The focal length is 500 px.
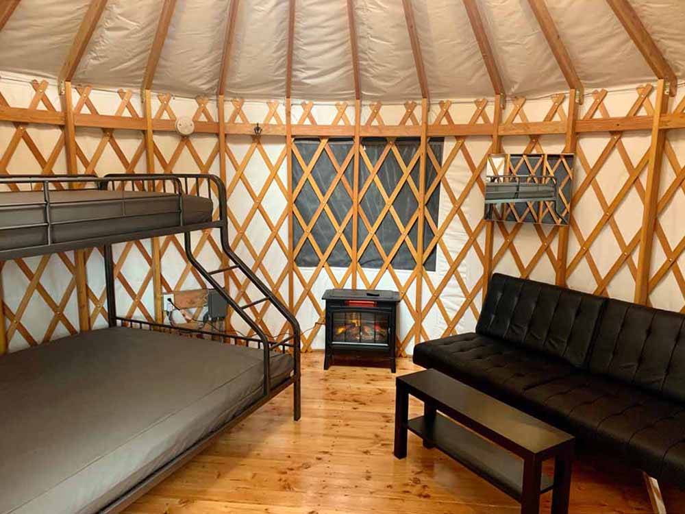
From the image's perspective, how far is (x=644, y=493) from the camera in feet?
8.45

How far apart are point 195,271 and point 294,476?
223cm

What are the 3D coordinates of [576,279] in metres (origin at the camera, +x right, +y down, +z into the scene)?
(1.80, 0.18, 3.80)

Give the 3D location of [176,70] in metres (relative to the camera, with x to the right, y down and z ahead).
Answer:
(-1.30, -1.46, 3.88)

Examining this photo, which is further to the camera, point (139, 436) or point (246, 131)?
point (246, 131)

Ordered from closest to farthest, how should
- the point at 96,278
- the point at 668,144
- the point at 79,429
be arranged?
1. the point at 79,429
2. the point at 668,144
3. the point at 96,278

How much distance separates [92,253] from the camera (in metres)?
3.83

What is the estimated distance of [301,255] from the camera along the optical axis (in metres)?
4.59

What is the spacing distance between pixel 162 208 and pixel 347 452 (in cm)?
177

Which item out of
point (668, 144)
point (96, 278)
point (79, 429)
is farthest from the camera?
point (96, 278)

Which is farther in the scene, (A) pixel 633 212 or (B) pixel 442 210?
(B) pixel 442 210

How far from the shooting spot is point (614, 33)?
123 inches

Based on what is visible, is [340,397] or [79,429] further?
[340,397]

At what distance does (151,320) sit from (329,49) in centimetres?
269

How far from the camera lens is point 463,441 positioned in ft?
8.88

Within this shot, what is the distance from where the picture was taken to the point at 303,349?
15.4 ft

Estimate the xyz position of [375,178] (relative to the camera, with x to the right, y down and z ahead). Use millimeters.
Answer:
(297, -701, 4426)

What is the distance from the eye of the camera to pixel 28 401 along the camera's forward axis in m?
2.37

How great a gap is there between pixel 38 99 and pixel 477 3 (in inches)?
120

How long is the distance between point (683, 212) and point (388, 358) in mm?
2439

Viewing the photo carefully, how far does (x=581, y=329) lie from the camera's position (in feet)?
10.6

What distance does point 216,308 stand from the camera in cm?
444

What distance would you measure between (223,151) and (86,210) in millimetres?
2174
